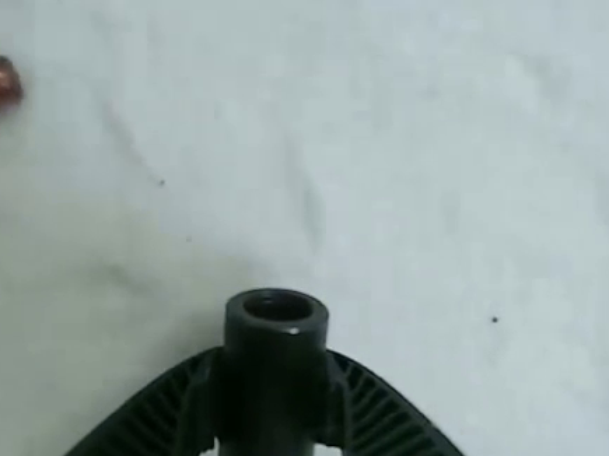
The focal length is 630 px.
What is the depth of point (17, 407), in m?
0.132
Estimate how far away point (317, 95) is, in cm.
13.3
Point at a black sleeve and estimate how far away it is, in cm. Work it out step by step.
Pixel: (272, 424)
Edge pixels: (215, 391), (329, 397)
Span in the image = sqrt((329 - 215)^2 + (397 - 391)^2) = 114 px
Physical span ≈ 2.3 cm
Depth = focal length * physical span / span in the image = 630 * 2.3 / 114 = 12.7 cm
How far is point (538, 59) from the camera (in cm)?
13.8
